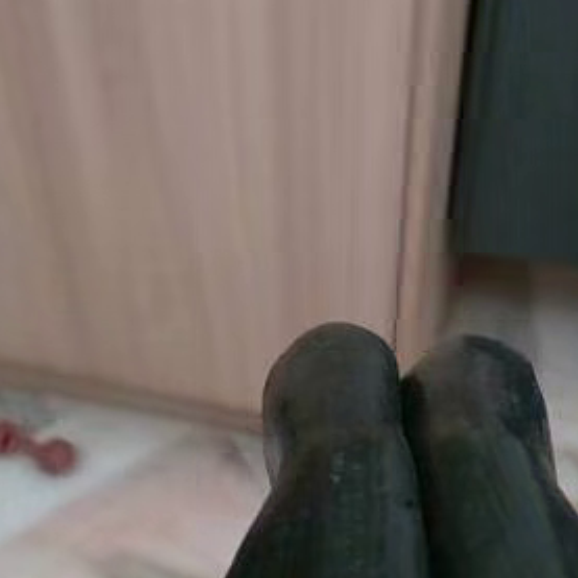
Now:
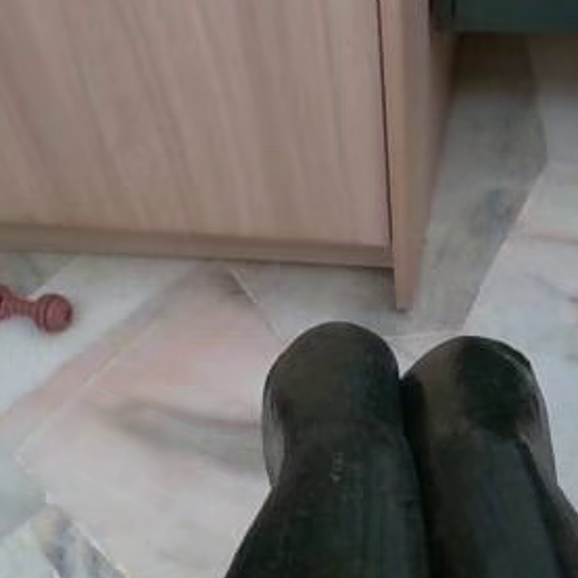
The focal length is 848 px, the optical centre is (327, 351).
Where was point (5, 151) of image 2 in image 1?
[42, 304]
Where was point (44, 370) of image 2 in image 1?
[40, 512]
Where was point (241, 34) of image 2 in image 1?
[277, 237]
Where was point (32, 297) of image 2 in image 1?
[39, 438]
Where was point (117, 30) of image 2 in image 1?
[167, 218]
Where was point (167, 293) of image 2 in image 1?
[170, 451]
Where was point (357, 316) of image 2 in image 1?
hidden
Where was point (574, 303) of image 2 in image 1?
hidden
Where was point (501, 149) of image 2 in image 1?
hidden
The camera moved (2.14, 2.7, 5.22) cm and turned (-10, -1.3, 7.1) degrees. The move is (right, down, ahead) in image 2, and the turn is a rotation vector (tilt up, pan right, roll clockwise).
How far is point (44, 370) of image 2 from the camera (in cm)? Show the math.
Same point in image 1: (40, 512)
Lens distortion: small
With the camera's turn undone = (40, 512) rotated by (10, 1.3, -7.1) degrees = (79, 394)
Shift in x = 79 − 44 = 35 px
Pixels from centre = 79 − 327 = -248 px
Depth = (focal length × move right − pixels from centre × move ahead) / shift = (848 × 2.14 − (-248) × 5.22) / 35 = (1814.72 − (-1294.56)) / 35 = 3109.28 / 35 = 88.8 cm
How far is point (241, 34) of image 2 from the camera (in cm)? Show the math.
Same point in image 1: (277, 237)
Lens distortion: small
With the camera's turn undone = (277, 237) rotated by (10, 1.3, -7.1) degrees = (271, 88)
Shift in y = 88 − 34 = 54 px
Pixels from centre = 88 − 351 = -263 px
Depth = (focal length × move down − pixels from centre × move ahead) / shift = (848 × 2.7 − (-263) × 5.22) / 54 = (2289.6 − (-1372.86)) / 54 = 3662.46 / 54 = 67.8 cm
